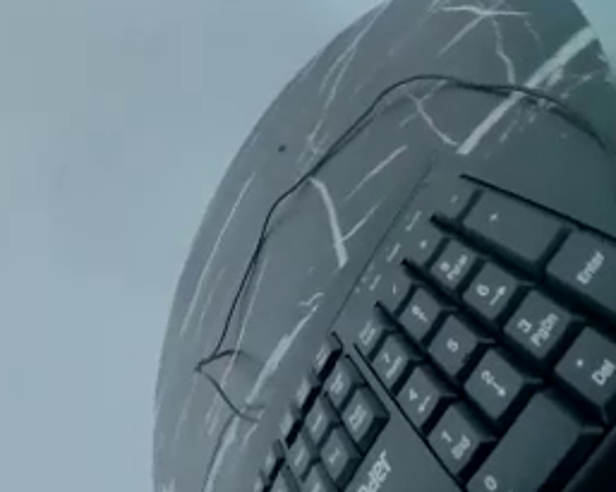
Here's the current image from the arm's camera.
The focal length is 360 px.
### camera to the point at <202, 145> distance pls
Approx. 76.8 cm.

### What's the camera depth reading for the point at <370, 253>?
Approx. 21.0 cm.

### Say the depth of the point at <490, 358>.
Approx. 7.8 cm.

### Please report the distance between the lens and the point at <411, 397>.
Approx. 9.1 cm.

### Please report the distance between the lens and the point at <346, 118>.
Approx. 34.3 cm.

